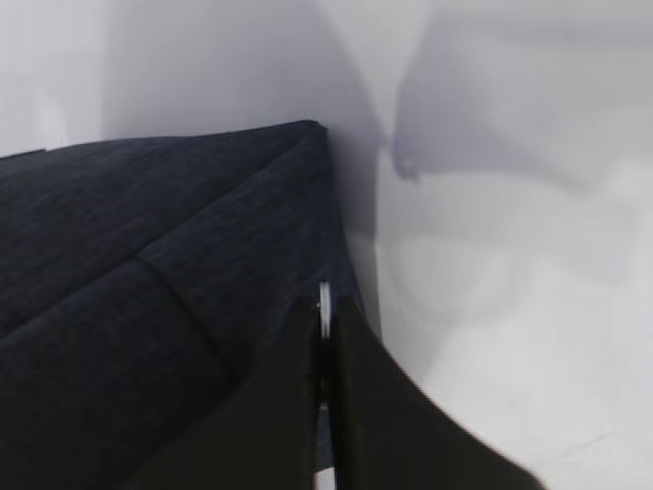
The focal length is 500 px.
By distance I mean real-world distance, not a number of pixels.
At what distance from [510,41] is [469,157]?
0.118ft

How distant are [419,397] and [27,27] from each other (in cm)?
43.1

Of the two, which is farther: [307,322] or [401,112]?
[401,112]

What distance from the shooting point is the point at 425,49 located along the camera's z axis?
6.43 inches

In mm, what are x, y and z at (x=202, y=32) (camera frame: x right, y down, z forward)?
(-60, -93, 240)

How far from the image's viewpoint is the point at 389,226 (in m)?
0.191

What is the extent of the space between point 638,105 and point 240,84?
0.162 metres

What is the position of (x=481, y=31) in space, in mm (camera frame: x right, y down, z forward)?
(45, -58, 149)

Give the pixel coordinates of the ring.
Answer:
[322,302]

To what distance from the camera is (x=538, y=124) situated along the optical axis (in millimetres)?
145

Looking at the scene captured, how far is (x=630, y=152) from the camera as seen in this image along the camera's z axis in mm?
130

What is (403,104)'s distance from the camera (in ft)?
0.571

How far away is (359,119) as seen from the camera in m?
0.189

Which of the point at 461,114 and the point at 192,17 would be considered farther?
the point at 192,17

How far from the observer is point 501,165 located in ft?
0.509

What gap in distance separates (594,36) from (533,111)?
0.078ft

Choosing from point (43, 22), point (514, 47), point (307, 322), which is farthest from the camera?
point (43, 22)

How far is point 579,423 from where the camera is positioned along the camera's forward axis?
15.9 cm
